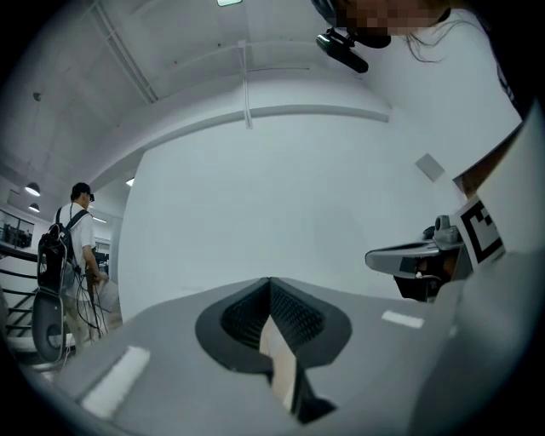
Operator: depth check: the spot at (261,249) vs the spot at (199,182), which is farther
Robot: The spot at (199,182) is the more distant one.
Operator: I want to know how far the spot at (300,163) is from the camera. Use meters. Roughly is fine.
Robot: Somewhere near 0.66 m.
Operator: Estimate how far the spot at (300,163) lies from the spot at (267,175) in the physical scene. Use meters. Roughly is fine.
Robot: Roughly 0.19 m in a straight line.
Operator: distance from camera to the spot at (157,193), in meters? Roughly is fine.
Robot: Approximately 0.69 m.
